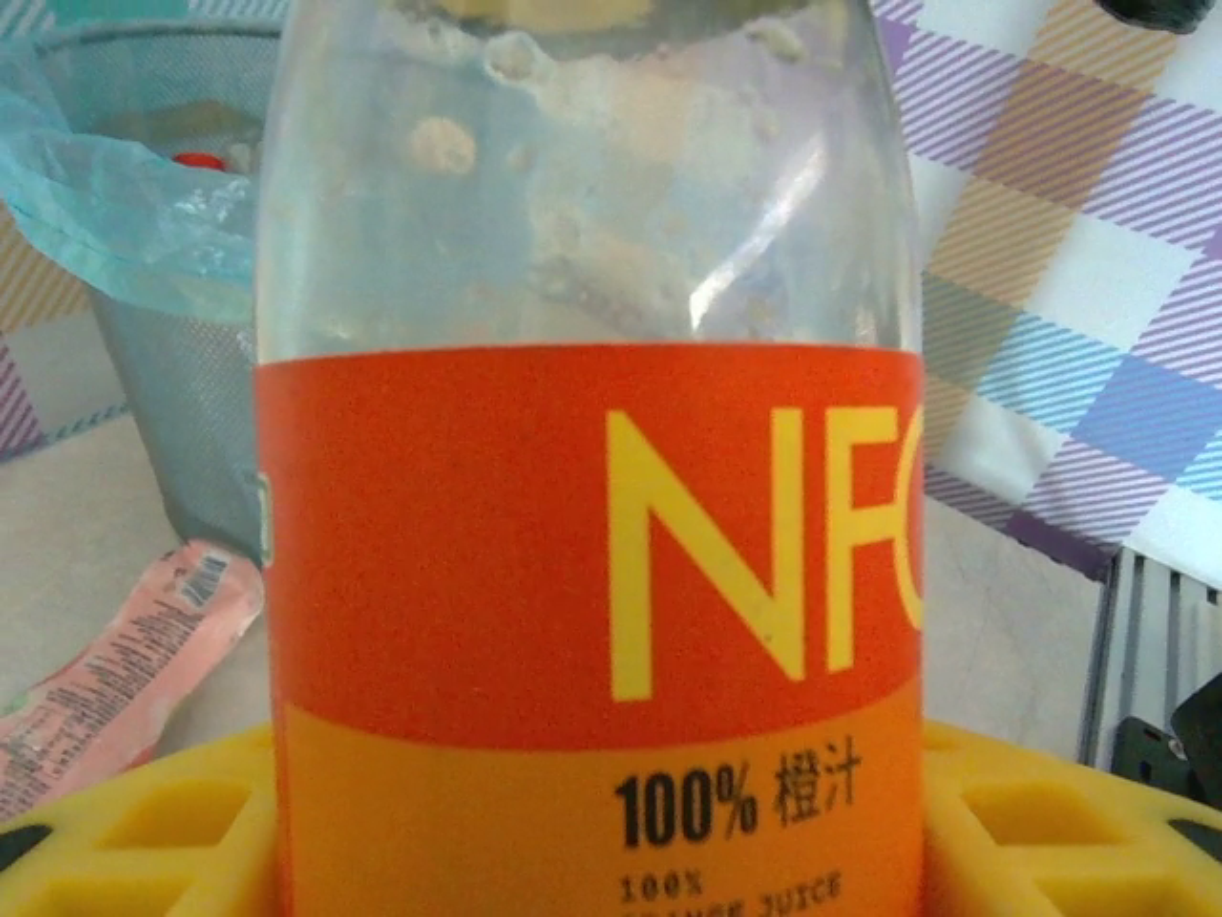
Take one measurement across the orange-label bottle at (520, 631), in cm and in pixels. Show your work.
True size: about 5.3 cm
Opposite edges: (273, 631), (919, 631)
Size in the image = 919 - 273 = 646 px
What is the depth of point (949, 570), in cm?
61.4
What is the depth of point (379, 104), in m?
0.06
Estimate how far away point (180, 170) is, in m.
0.28
